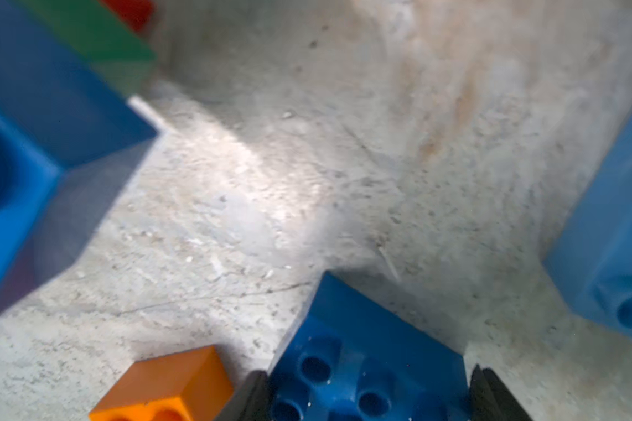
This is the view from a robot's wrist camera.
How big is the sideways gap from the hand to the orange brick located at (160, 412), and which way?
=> Roughly 56 mm to the left for the orange brick located at (160, 412).
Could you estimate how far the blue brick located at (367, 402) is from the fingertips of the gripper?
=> roughly 5 mm
